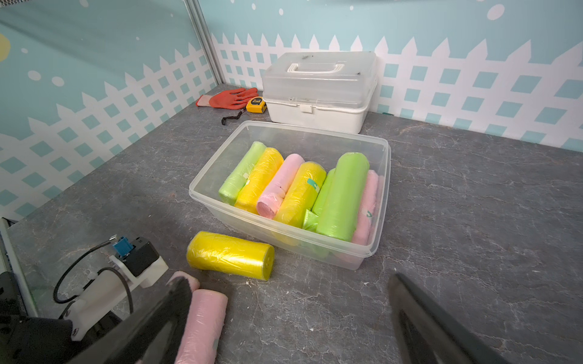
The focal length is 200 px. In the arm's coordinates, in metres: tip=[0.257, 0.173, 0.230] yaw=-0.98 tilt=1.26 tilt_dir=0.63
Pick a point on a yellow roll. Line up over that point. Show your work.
Yellow roll: at (229, 255)
Spot straight below the gripper: (313, 359)
Offset right in the picture ≈ -0.113 m
Offset up in the picture ≈ 0.107 m
Picture right, in the arm's axes = (cos(yaw), sin(yaw)) = (cos(-0.98), sin(-0.98)) = (0.557, -0.830)
Picture up, in the arm's axes = (-sin(yaw), cos(yaw)) = (0.830, 0.557)
Move = offset right * picture right + offset up * picture up = -0.113 * (0.557, -0.830) + 0.107 * (0.830, 0.557) = (0.026, 0.153) m
Goal = tip + move = (0.257, 0.173) + (0.026, 0.153) = (0.283, 0.326) m
Distance to move = sqrt(0.026^2 + 0.153^2) = 0.155 m
Already lined up (within 0.02 m)? 0.155 >= 0.02, so no
